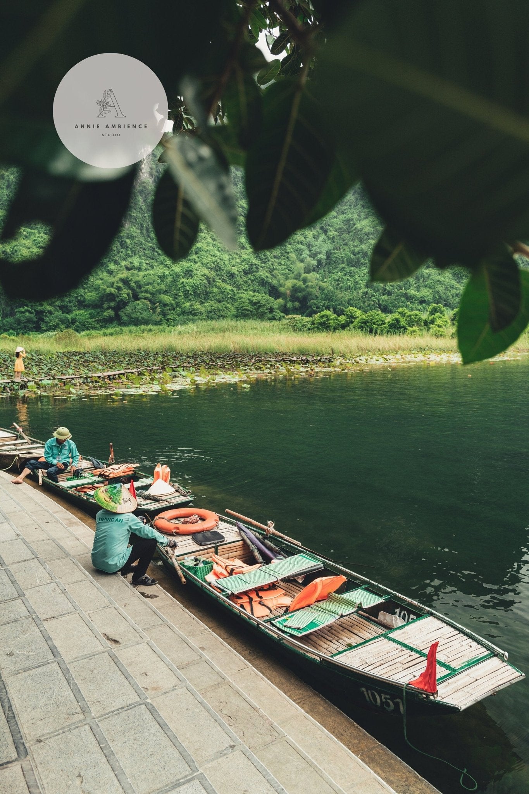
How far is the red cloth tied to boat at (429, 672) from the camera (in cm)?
413.3
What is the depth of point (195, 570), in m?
5.896
